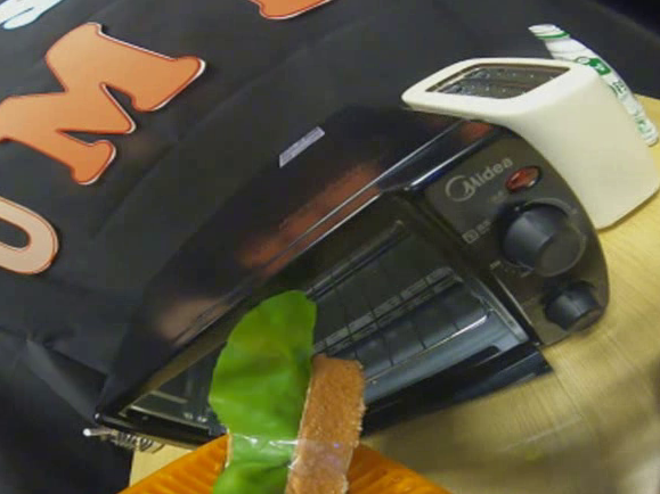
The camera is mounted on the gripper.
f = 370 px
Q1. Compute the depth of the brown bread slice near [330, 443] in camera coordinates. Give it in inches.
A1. Maybe 3.5 in.

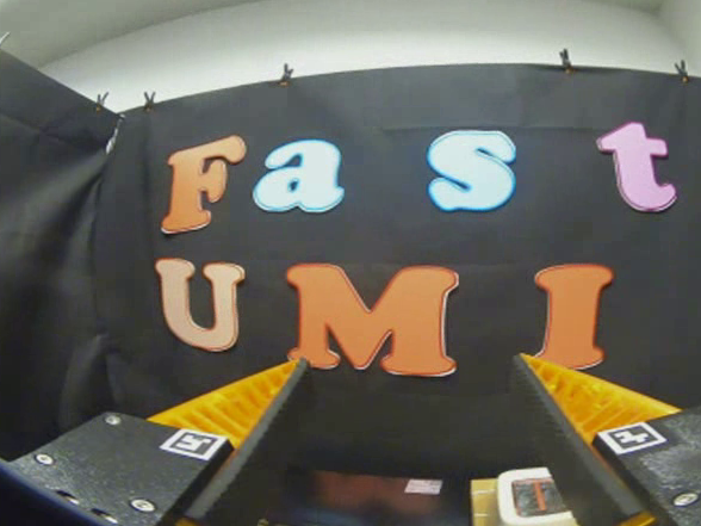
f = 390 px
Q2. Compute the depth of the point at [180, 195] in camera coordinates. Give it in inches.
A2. Maybe 42.6 in.

